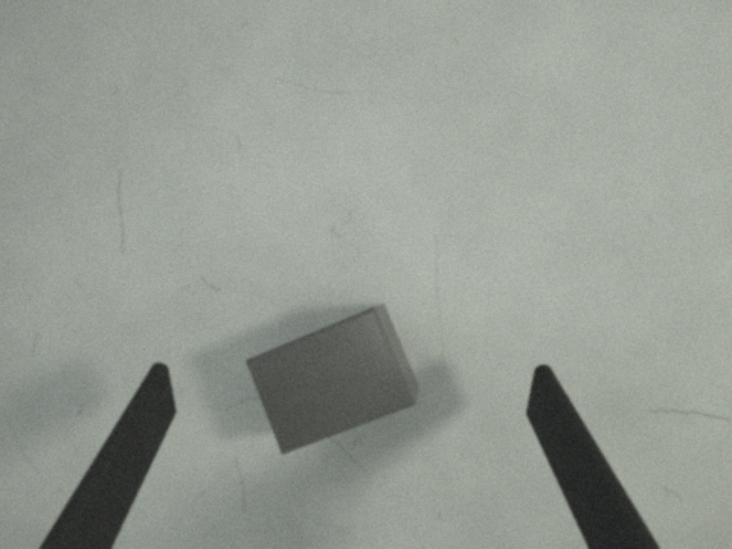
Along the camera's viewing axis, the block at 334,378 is 13.7 centimetres out.
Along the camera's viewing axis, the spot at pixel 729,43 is 14.9 centimetres out.
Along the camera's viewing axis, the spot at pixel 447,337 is 15.9 centimetres out.
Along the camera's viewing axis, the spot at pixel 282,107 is 16.9 centimetres out.
